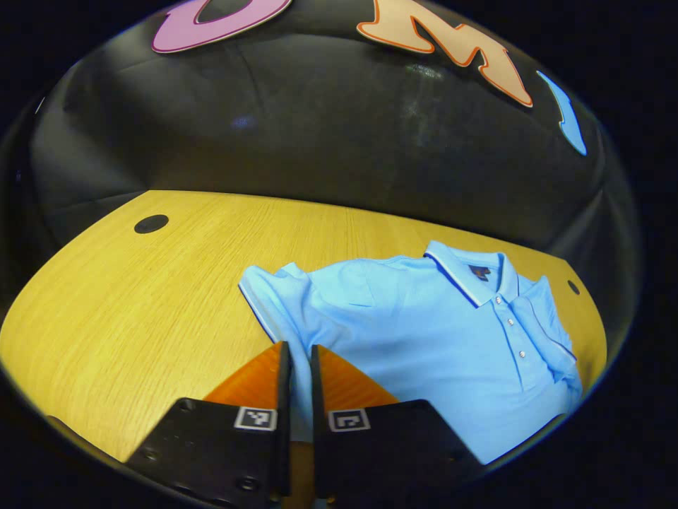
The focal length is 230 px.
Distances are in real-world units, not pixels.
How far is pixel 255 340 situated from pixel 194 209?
240 mm

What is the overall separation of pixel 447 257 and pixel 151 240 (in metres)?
0.35

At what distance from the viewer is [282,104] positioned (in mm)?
236

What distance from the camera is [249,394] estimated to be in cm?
7.5

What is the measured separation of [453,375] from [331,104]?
0.36 m

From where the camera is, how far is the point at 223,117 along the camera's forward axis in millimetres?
238

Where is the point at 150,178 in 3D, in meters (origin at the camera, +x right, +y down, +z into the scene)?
(-0.344, -0.168, 0.288)

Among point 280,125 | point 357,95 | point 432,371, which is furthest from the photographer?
point 280,125

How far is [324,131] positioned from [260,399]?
0.33 meters

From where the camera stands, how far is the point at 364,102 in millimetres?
239

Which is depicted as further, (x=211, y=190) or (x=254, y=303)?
(x=211, y=190)

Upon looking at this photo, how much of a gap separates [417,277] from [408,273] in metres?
0.01

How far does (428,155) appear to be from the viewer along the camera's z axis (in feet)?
0.95

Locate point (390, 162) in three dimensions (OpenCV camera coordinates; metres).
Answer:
(0.079, -0.151, 0.299)

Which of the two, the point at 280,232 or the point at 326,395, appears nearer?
the point at 326,395

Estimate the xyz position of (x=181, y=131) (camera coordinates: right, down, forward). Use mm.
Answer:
(-236, -226, 240)

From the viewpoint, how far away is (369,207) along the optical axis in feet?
1.16

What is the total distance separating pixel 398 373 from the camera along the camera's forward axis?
132 millimetres

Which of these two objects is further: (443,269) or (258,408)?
(443,269)

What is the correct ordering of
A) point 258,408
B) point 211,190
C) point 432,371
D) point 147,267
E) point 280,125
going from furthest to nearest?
point 211,190, point 280,125, point 147,267, point 432,371, point 258,408

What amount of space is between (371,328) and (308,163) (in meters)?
0.26

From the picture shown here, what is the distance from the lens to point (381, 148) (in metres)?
0.29

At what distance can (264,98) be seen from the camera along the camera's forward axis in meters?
0.23
